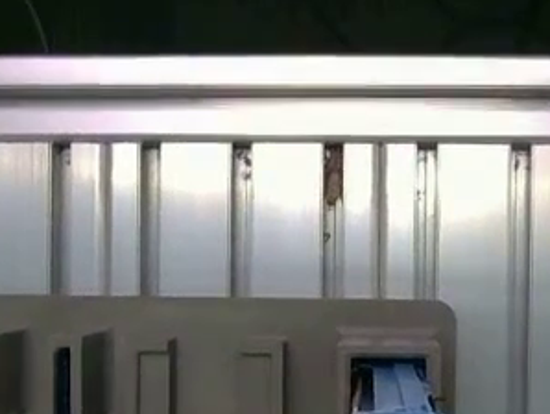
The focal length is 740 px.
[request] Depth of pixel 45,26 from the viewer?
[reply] 1251 millimeters
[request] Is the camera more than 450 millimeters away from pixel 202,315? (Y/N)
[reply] N
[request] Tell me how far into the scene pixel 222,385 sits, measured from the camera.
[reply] 308 millimeters
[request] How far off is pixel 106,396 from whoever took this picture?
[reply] 314 millimeters
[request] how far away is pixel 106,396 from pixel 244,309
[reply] 69 millimeters
